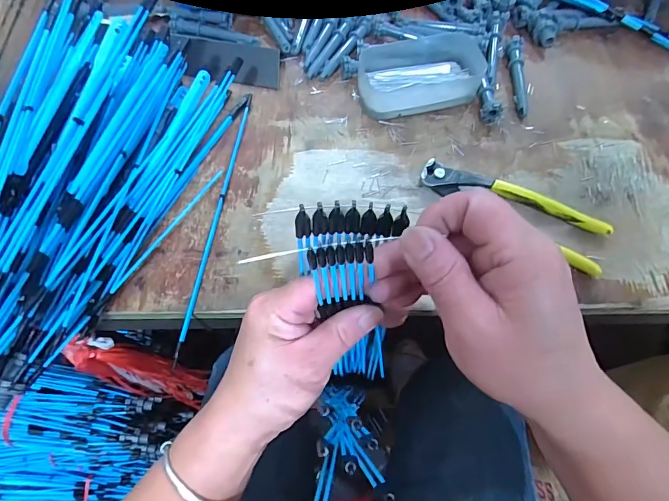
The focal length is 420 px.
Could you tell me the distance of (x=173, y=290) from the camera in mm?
333

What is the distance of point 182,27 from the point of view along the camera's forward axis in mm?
446

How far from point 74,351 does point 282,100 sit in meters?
0.323

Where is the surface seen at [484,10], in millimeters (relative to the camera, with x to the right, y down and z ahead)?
(170, -273, 473)

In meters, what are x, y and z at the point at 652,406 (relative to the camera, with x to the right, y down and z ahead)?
(0.332, 0.163, 0.435)

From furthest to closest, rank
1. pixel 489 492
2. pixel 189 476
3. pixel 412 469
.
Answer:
pixel 412 469, pixel 489 492, pixel 189 476

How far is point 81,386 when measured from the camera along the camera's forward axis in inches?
24.47

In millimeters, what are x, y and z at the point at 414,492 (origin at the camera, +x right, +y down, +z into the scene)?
(77, 236, 404)

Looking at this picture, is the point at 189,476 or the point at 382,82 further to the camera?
the point at 382,82

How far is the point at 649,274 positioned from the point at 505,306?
0.883 ft

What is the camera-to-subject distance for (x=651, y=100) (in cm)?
44.8

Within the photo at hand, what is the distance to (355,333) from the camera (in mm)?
239

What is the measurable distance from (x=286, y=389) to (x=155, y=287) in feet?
0.541

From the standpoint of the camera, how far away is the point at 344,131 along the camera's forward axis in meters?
0.409

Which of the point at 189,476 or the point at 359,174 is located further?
the point at 359,174

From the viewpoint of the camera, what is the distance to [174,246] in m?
0.350

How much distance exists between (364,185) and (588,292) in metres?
0.208

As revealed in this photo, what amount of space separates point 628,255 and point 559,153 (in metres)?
0.115

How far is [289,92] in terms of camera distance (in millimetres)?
430

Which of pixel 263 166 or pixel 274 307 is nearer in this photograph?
pixel 274 307

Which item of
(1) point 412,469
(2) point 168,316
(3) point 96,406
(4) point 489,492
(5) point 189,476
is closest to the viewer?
(5) point 189,476

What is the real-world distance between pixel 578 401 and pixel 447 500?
0.863 feet

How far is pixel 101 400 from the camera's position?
609 mm
